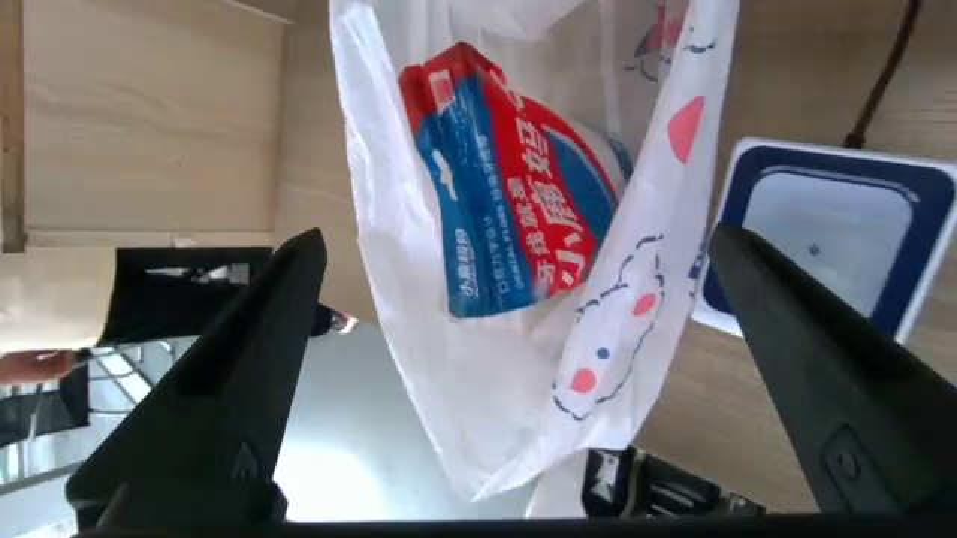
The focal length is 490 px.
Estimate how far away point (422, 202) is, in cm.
29.2
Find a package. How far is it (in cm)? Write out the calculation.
Pixel: (509, 178)
Opposite edges: (504, 74), (553, 295)
Span in the image = √((553 - 504)² + (295 - 74)²) = 226 px
Real span ≈ 13.5 cm
Distance = focal length × real span / span in the image = 490 × 13.5 / 226 = 29.3 cm
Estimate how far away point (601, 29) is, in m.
0.333
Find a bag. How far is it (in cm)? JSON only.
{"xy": [657, 313], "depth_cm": 24.4}
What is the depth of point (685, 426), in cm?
32.8
